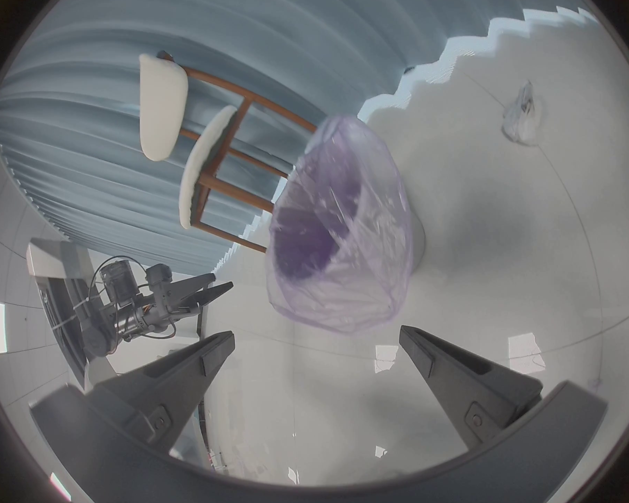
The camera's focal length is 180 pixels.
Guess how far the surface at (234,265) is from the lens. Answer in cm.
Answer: about 166.1 cm
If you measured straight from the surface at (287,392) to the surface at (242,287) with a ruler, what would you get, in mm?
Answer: about 877 mm
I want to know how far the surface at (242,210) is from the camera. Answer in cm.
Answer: about 107.3 cm
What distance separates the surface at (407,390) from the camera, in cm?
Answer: about 28.1 cm
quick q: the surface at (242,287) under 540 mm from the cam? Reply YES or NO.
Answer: NO
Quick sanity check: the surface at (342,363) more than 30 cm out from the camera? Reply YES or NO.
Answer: YES
